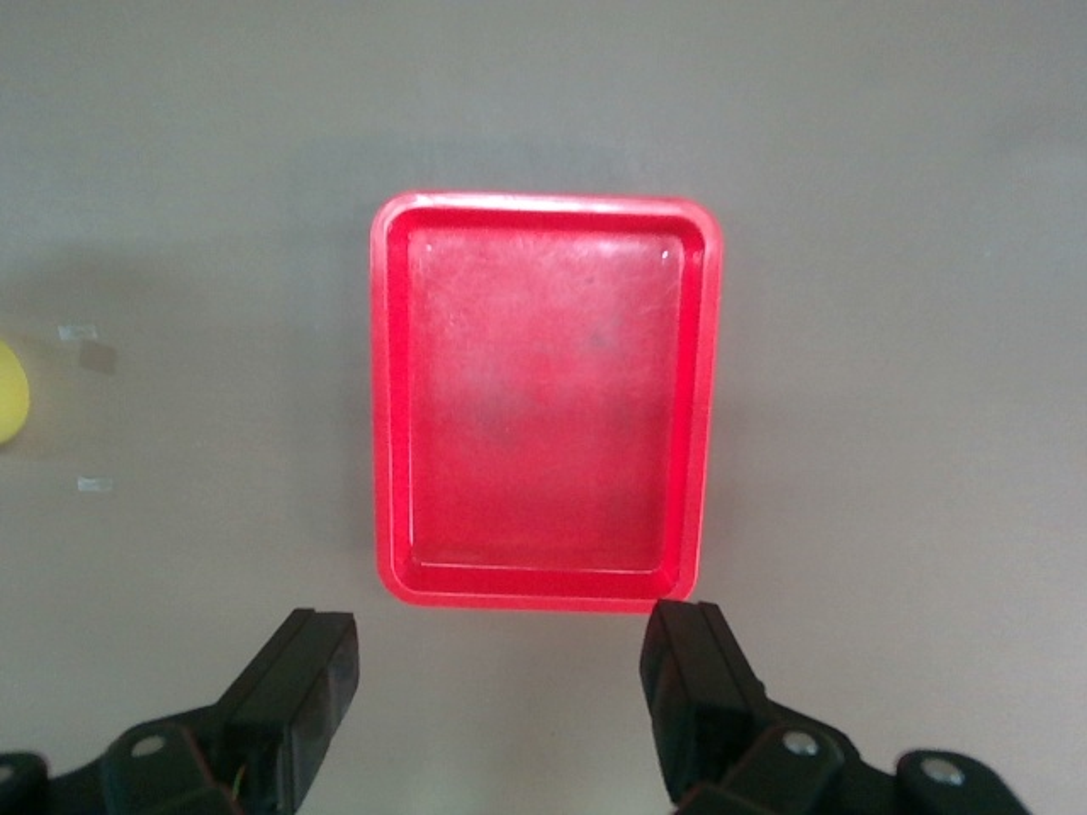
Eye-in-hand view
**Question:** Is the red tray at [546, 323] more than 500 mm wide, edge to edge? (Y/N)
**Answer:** N.

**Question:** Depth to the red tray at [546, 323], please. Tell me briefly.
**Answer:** Depth: 529 mm.

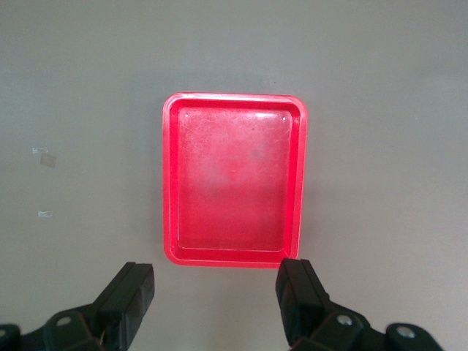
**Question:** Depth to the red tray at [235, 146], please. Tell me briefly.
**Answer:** Depth: 550 mm.

